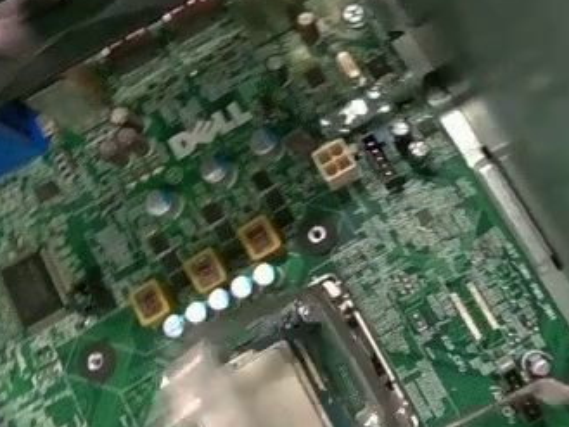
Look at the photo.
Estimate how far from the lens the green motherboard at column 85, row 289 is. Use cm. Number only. 21.0
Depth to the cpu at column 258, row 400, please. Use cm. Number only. 19.5
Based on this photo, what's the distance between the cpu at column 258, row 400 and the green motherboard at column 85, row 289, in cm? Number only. 6.1
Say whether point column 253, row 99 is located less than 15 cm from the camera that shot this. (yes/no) no
